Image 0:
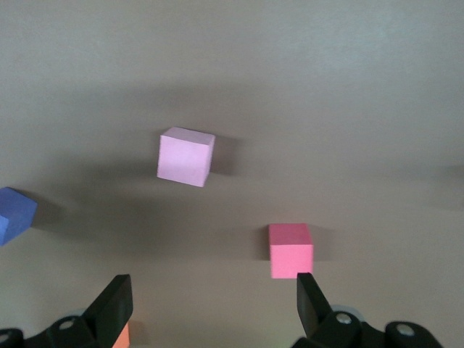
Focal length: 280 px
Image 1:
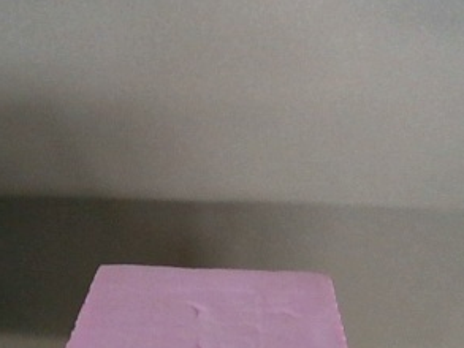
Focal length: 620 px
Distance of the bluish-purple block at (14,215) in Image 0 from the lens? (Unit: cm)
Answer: 43.2 centimeters
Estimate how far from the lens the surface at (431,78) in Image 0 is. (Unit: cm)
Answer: 36.1 centimeters
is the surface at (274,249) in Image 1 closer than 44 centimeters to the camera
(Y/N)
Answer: Y
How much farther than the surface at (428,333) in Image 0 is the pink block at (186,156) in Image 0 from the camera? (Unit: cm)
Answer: 26.6 centimeters
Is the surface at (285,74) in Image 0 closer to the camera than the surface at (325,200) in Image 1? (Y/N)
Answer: N
